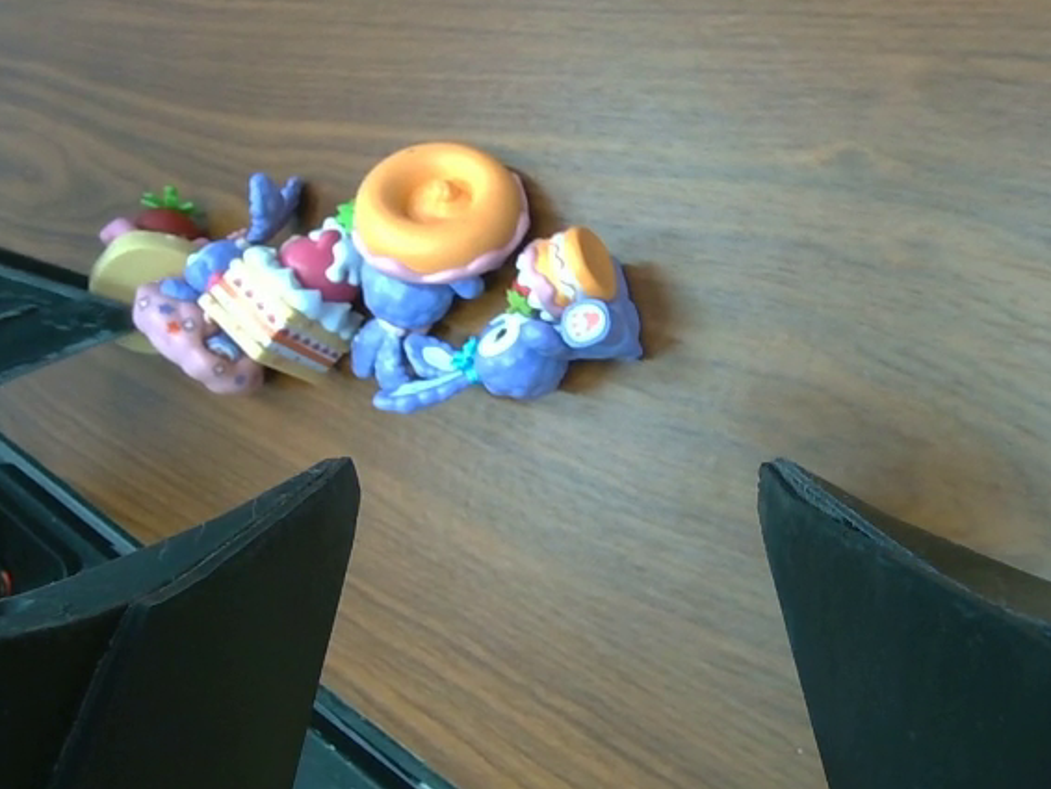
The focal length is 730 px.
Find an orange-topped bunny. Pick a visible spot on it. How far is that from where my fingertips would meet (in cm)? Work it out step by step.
Where the fingertips would meet: at (553, 472), depth ≈ 14.9 cm
Orange-topped bunny: at (439, 214), depth ≈ 24.9 cm
Forward = object depth - fingertip depth = 24.9 - 14.9 = 10.0 cm
Right of the fingertips ≈ -4.0 cm
Down from the fingertips ≈ -7.6 cm
Straight-line distance = √(forward² + right² + down²) = √(10.0² + (-4.0)² + (-7.6)²) = 13.2 cm
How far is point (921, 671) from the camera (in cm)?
8.1
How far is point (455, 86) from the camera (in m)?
0.286
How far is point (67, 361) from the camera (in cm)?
43.8
